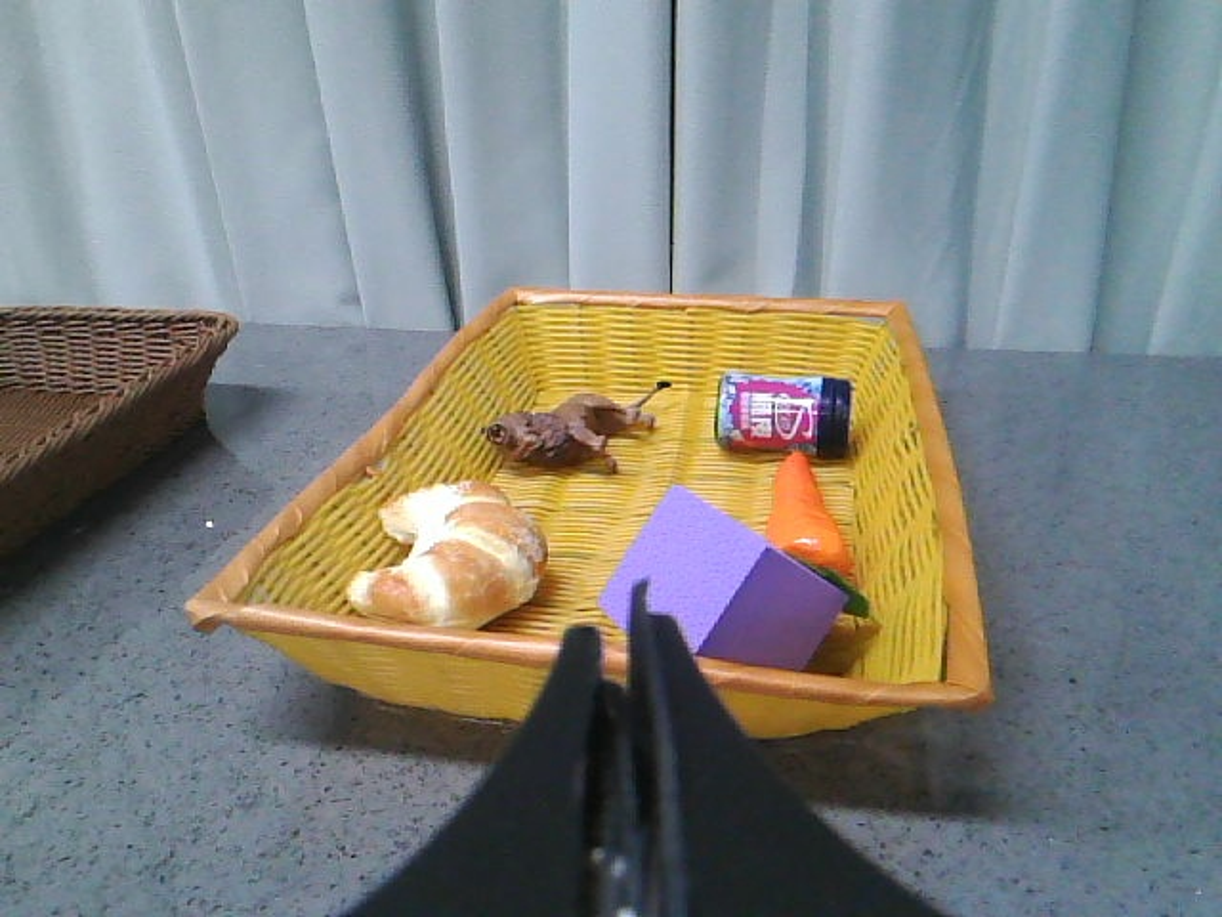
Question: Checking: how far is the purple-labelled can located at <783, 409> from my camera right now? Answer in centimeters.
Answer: 55.2 centimeters, roughly.

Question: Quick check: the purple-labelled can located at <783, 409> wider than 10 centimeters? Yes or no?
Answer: no

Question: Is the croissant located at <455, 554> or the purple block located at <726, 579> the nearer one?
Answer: The purple block is nearer the lens.

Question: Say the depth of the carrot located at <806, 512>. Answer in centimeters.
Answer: 44.7 centimeters, roughly.

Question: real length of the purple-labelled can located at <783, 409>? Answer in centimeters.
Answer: Approximately 7.7 centimeters.

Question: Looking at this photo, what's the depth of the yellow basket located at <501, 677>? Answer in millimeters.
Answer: 342 millimeters.

